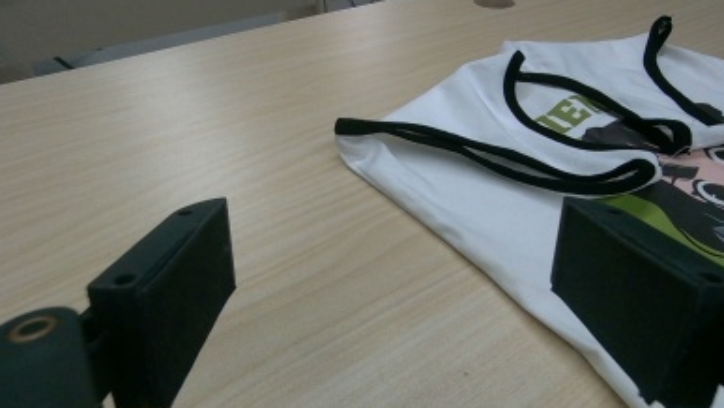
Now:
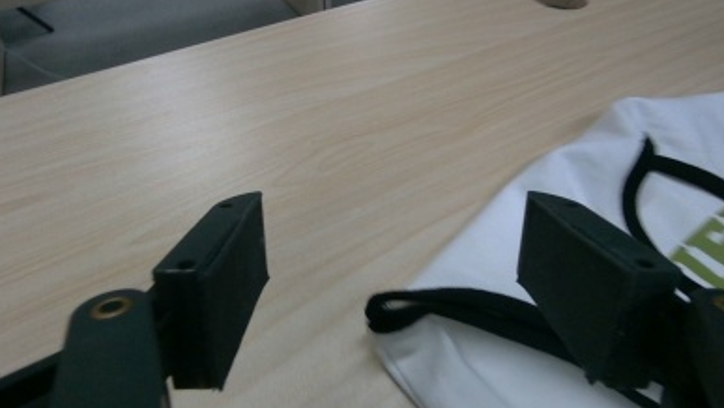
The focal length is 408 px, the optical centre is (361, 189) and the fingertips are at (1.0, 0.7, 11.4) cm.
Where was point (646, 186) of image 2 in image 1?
[525, 87]
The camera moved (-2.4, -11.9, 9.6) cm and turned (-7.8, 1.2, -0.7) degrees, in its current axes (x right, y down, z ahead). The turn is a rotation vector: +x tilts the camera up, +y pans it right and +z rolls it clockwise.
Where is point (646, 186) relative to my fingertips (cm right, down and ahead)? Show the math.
Match in image 1: (525, 87)
Lens distortion: small
Corrected for the turn = (525, 87) rotated by (7.8, -1.2, 0.7) degrees = (524, 29)
Shift in y = 29 - 186 = -157 px
Pixels from centre = 29 - 189 = -160 px
Depth = (focal length · move down - pixels from centre · move ahead) / shift = (408 · (-11.9) - (-160) · 9.6) / (-157) = (-4855.2 - (-1536)) / (-157) = -3319.2 / (-157) = 21.1 cm
Right of the camera ≈ 14.9 cm
Down from the camera ≈ -0.2 cm
Offset = (right, down, depth) - fingertips = (14.9, -0.2, 21.1) - (1.0, 0.7, 11.4) = (13.9, -0.9, 9.7) cm
Between the fingers? no
